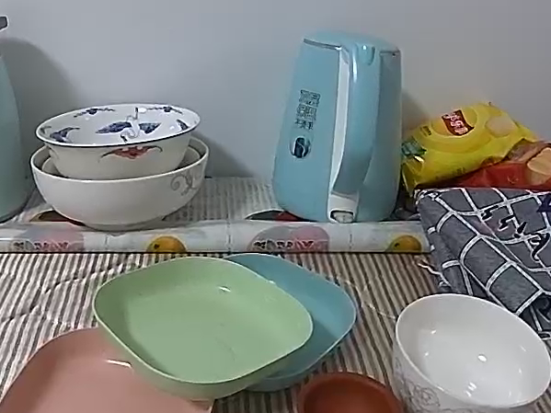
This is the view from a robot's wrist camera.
Prompt: Which sits in front relative to the camera, the pale blue kettle at [336, 170] or the green plate at [203, 327]?
Response: The green plate

Prompt: Estimate the pale blue kettle at [336, 170]'s real width, not how big it looks in the image. Roughly is fine.
Response: 13 cm

